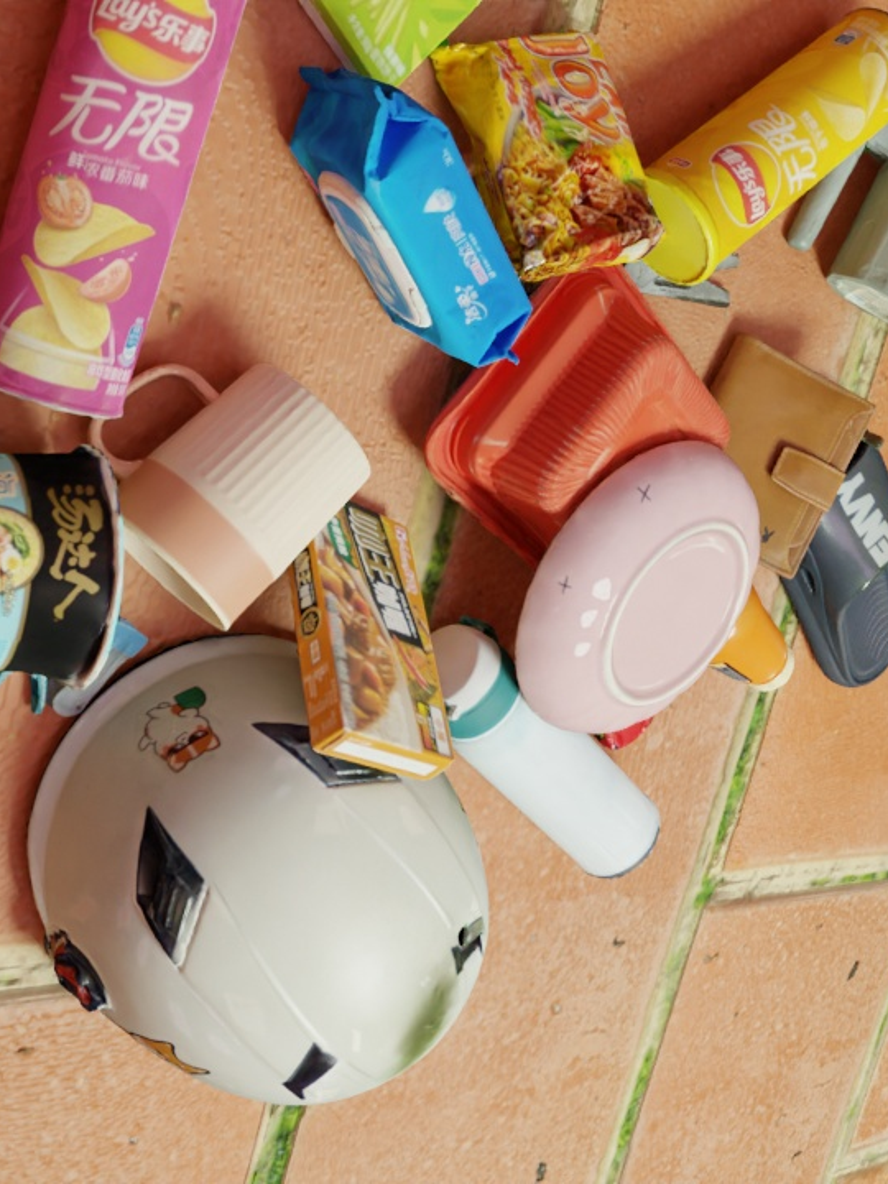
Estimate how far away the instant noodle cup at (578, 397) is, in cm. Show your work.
Edges: (447, 493), (670, 337)
Physical span across the view ≈ 15.8 cm
Span in the image = sqrt((670 - 447)^2 + (493 - 337)^2) = 272 px
Focal length ≈ 1510 px
Distance = focal length * physical span / span in the image = 1510 * 15.8 / 272 = 87.7 cm
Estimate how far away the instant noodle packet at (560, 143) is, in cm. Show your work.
Edges: (508, 37), (594, 267)
Physical span across the view ≈ 12.8 cm
Span in the image = sqrt((594 - 508)^2 + (267 - 37)^2) = 246 px
Distance = focal length * physical span / span in the image = 1510 * 12.8 / 246 = 78.6 cm
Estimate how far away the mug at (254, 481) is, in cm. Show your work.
Edges: (294, 379), (131, 560)
Physical span across the view ≈ 11.8 cm
Span in the image = sqrt((294 - 131)^2 + (560 - 379)^2) = 244 px
Distance = focal length * physical span / span in the image = 1510 * 11.8 / 244 = 73.0 cm
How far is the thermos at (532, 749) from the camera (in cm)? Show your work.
Edges: (432, 633), (652, 850)
Physical span across the view ≈ 19.4 cm
Span in the image = sqrt((652 - 432)^2 + (850 - 633)^2) = 309 px
Distance = focal length * physical span / span in the image = 1510 * 19.4 / 309 = 94.8 cm
